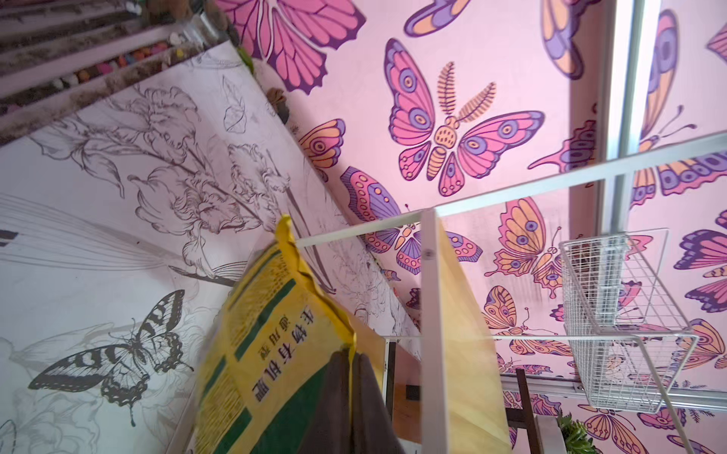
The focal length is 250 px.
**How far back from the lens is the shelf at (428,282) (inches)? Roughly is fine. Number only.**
6

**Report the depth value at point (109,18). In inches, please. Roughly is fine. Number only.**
9

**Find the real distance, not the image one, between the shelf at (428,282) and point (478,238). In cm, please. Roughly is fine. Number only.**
40

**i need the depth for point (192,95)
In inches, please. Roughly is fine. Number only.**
10

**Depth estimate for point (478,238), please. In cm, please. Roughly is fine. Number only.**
49

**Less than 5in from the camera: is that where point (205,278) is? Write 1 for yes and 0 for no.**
0

